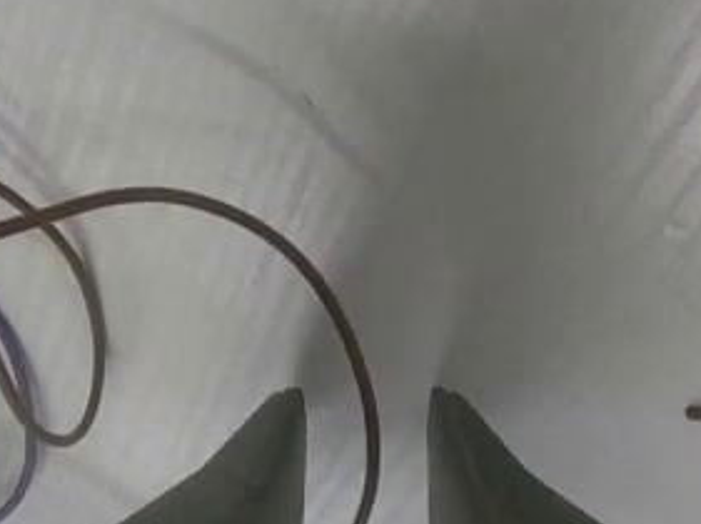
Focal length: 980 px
Operator: which one closer to camera, point (x=303, y=330) or point (x=522, y=6)?
Robot: Point (x=522, y=6)
Operator: which one closer to camera, point (x=644, y=235) or point (x=41, y=293)?
Robot: Point (x=644, y=235)
Operator: which one closer to camera, point (x=692, y=41) or point (x=415, y=283)?
Robot: Point (x=692, y=41)
Operator: In the actual world, point (x=692, y=41) is how far from point (x=594, y=263)?
Robot: 3 centimeters
